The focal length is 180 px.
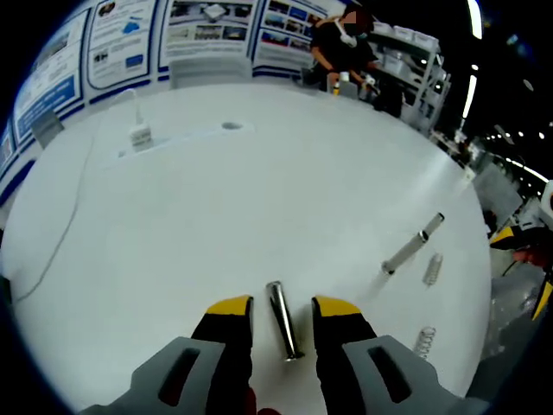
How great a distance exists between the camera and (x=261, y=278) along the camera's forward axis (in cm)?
13.5

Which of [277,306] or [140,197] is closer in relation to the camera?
[277,306]

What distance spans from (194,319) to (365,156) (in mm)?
393

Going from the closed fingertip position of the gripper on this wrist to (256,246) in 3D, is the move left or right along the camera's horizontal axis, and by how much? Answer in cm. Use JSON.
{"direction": "left", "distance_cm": 2.4}

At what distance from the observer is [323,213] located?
19.9 cm

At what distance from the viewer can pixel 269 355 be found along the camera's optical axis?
0.095m

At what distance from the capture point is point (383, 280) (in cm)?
15.0

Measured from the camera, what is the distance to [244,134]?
0.983 ft

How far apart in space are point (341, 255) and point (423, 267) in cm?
12.3

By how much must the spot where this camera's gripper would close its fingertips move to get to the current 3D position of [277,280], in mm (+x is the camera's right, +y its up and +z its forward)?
(-5, 5, 20)

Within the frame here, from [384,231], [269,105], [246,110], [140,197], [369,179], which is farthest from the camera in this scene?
[269,105]

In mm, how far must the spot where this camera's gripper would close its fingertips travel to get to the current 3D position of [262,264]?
38

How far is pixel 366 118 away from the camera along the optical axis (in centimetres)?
69.3

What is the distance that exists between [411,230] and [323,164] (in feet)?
0.547

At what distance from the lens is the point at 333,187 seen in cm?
23.6

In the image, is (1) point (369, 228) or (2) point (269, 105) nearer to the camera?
(1) point (369, 228)

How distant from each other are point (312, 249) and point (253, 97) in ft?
1.868

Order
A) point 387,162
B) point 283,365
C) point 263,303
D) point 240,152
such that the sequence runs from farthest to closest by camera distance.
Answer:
point 387,162
point 240,152
point 263,303
point 283,365

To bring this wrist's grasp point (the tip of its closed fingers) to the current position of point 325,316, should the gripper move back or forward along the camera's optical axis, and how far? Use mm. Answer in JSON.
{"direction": "back", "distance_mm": 38}

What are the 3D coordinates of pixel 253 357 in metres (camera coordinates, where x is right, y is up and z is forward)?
(-0.017, -0.096, 0.093)

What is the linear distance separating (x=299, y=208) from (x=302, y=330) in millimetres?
122

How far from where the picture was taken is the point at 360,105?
1030mm

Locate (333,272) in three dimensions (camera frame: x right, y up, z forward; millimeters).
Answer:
(47, -53, 149)

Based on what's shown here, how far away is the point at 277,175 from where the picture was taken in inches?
9.04

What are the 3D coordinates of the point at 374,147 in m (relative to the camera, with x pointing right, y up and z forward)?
(0.242, 0.164, 0.403)

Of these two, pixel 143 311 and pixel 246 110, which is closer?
pixel 143 311

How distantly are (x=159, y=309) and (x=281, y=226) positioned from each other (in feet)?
0.430
